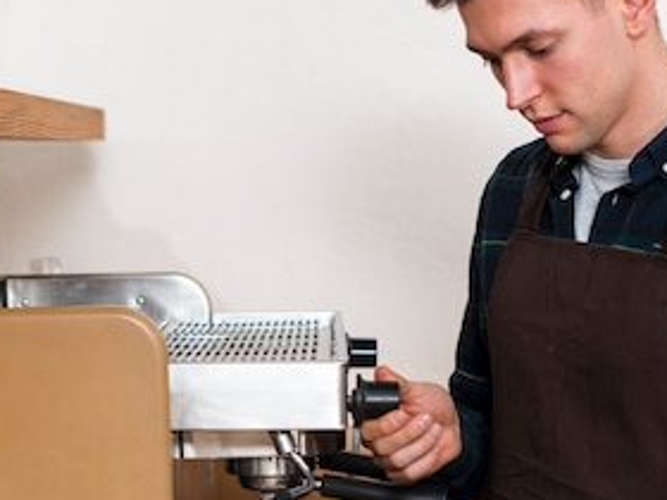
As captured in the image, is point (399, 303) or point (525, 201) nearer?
point (525, 201)

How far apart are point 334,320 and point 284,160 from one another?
0.73 metres

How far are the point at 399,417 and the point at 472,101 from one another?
0.89 m

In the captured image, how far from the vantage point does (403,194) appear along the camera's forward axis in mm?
2649

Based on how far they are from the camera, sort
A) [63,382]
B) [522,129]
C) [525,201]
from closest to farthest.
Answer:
[63,382] → [525,201] → [522,129]

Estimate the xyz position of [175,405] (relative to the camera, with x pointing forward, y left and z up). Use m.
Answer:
(1.54, 0.14, -0.14)

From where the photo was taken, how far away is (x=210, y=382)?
5.04ft

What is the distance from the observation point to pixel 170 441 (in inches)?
58.1

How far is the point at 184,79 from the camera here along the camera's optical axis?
2657 millimetres

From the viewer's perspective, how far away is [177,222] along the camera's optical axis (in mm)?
2661

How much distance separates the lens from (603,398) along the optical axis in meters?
1.74

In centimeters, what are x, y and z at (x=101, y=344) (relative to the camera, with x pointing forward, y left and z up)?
(145, 19, -8)

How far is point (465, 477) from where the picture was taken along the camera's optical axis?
194cm

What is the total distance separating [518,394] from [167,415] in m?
0.49

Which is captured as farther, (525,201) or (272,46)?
(272,46)

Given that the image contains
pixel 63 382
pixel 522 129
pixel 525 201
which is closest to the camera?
pixel 63 382

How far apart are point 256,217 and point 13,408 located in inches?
48.1

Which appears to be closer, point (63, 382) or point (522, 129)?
point (63, 382)

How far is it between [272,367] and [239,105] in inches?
45.7

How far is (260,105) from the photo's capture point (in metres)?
2.65

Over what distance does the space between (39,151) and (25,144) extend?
0.03 metres

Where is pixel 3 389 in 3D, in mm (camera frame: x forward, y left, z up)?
(1456, 277, -117)

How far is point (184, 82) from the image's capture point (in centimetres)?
266
